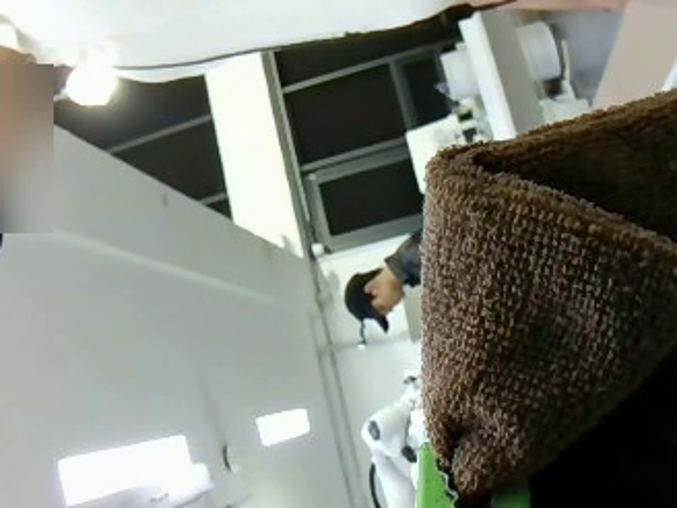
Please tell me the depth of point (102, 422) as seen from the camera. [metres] 2.81
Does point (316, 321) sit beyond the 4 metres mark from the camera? Yes
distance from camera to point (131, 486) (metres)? 2.84
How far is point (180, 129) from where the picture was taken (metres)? 5.32
